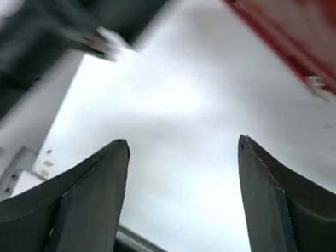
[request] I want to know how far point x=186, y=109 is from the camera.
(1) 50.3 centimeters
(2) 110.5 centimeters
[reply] 1
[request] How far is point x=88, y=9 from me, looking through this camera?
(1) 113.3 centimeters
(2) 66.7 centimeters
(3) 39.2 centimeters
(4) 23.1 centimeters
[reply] 4
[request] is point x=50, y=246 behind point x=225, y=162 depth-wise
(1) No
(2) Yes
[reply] 1
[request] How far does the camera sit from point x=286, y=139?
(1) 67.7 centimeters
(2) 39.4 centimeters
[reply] 2
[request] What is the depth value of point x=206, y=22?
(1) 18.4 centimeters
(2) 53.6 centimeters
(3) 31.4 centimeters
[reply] 2
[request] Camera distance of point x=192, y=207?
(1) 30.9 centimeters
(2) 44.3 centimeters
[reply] 2
